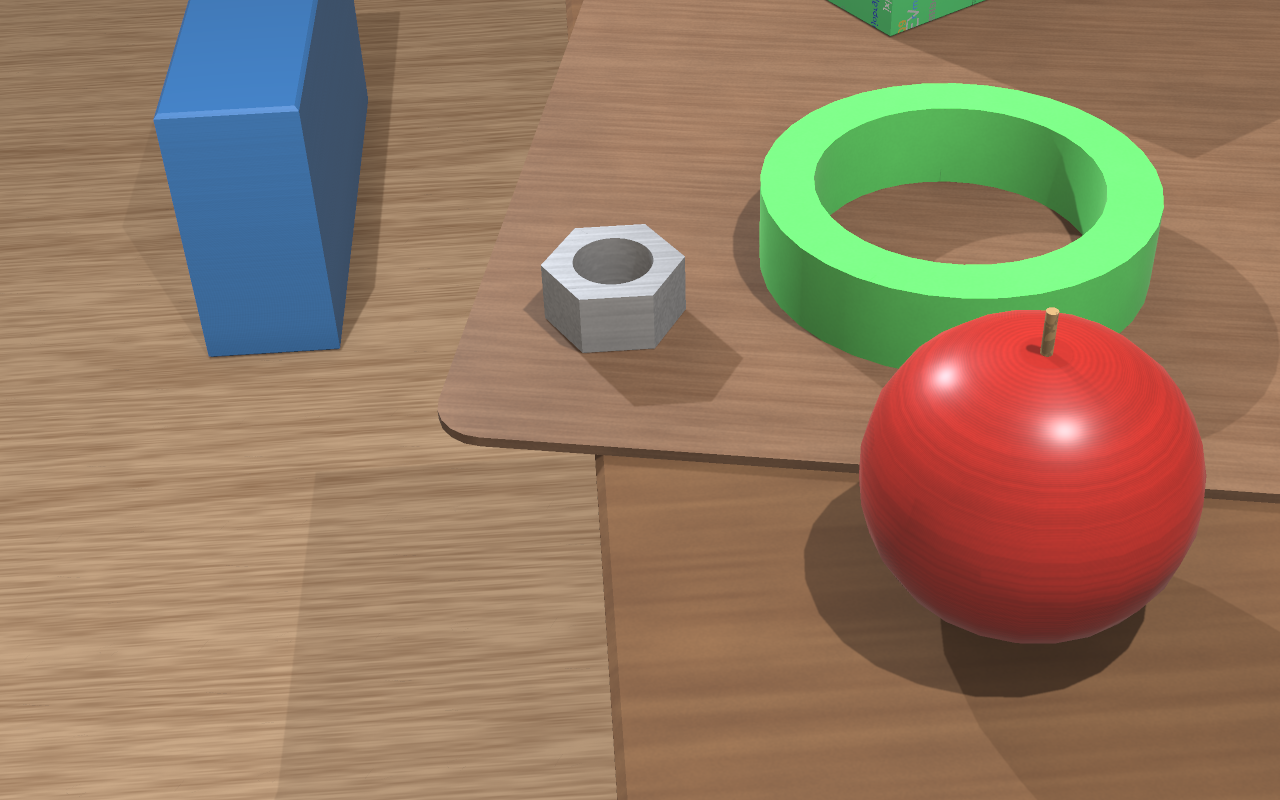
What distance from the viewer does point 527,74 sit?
2.277m

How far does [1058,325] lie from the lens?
0.357 meters

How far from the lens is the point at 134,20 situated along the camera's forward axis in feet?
7.962

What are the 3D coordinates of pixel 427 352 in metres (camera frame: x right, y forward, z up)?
(-0.219, 1.830, 0.049)

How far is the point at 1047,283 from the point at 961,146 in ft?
0.279

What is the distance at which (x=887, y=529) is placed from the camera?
35.7cm

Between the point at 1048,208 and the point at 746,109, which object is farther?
the point at 746,109

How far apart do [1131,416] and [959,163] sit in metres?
0.180

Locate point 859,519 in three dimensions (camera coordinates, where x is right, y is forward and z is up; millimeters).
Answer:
(50, 406, -27)

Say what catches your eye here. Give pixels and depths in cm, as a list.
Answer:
- nut (614, 305): 44.4 cm

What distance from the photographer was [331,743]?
143.3 centimetres

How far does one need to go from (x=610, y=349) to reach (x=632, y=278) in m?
0.026

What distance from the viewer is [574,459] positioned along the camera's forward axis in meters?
1.693

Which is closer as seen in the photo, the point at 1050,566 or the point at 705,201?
the point at 1050,566

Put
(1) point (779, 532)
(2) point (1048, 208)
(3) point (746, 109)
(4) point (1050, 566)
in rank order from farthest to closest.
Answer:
1. (3) point (746, 109)
2. (2) point (1048, 208)
3. (1) point (779, 532)
4. (4) point (1050, 566)

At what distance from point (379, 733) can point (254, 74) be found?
660 millimetres

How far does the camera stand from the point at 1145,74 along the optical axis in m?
0.554

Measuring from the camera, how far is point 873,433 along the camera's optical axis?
362 mm
